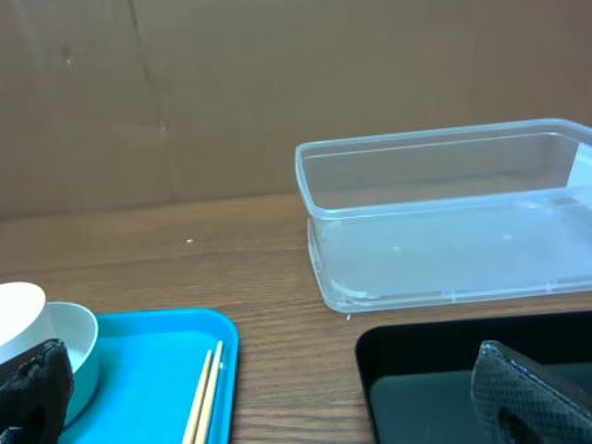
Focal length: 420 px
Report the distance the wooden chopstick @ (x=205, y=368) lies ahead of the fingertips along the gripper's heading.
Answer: 17.9cm.
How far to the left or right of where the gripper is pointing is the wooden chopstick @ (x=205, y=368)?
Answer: Left by 5.2cm.
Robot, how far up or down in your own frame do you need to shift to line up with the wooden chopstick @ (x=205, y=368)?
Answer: Down by 18.3cm.
